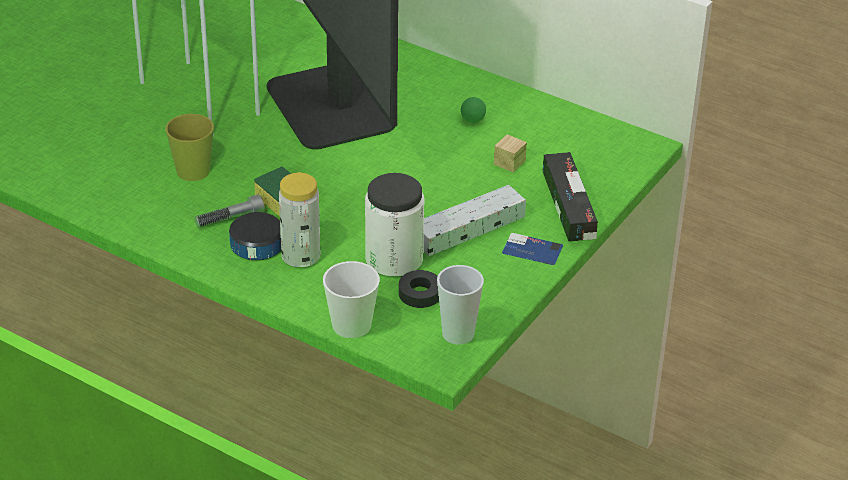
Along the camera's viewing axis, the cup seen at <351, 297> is 261 cm out.
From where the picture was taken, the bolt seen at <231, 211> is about 286 cm away.
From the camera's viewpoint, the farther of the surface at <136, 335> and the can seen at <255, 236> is the surface at <136, 335>.
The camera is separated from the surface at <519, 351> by 358 cm.
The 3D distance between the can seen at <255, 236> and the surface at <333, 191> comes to 20 cm.
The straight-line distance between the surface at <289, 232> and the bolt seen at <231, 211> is 16 cm.
